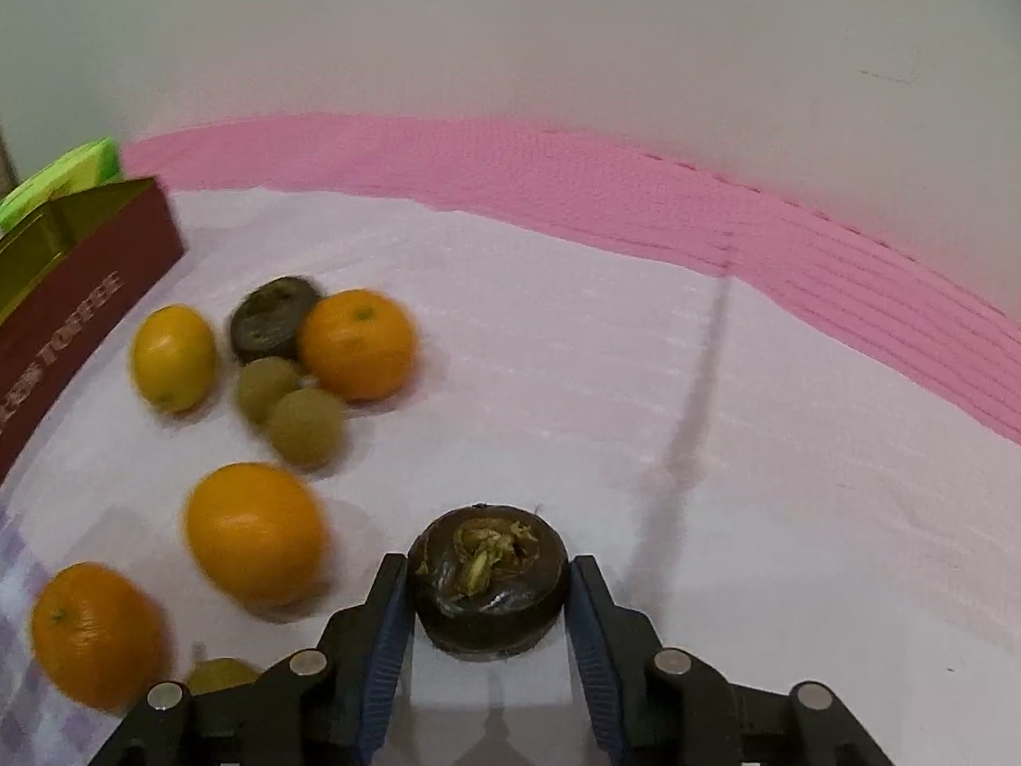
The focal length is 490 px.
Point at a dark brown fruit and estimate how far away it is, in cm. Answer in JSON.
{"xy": [489, 574], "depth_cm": 10.5}
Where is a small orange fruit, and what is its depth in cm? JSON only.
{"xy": [355, 340], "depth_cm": 14.6}
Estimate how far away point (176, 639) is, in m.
0.114
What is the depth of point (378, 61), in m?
0.311
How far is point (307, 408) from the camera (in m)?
0.139
